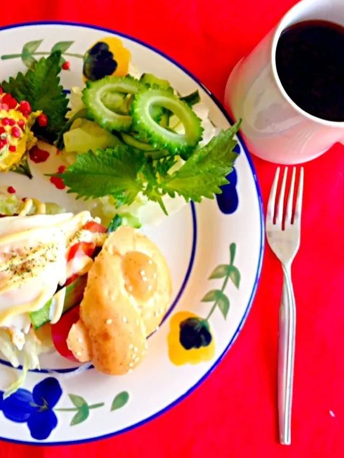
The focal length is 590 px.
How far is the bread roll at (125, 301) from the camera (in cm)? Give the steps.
Edge pixels: (146, 235), (82, 362)
Real size ≈ 7.9 cm
Size in pixels = √((146 - 82)² + (362 - 235)²) = 142 px
Depth = focal length · real size / size in pixels = 590 · 7.9 / 142 = 32.8 cm
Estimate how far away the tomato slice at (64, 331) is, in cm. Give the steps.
Edge pixels: (77, 305), (76, 362)
Real size ≈ 3.3 cm
Size in pixels = √((77 - 76)² + (362 - 305)²) = 57 px
Depth = focal length · real size / size in pixels = 590 · 3.3 / 57 = 34.2 cm
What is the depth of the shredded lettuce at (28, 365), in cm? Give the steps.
Edge pixels: (31, 330), (4, 398)
Real size ≈ 4.3 cm
Size in pixels = √((31 - 4)² + (398 - 330)²) = 73 px
Depth = focal length · real size / size in pixels = 590 · 4.3 / 73 = 34.8 cm
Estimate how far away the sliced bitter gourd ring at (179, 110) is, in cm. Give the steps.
Edge pixels: (134, 95), (197, 144)
Real size ≈ 4.5 cm
Size in pixels = √((197 - 134)² + (144 - 95)²) = 80 px
Depth = focal length · real size / size in pixels = 590 · 4.5 / 80 = 33.2 cm
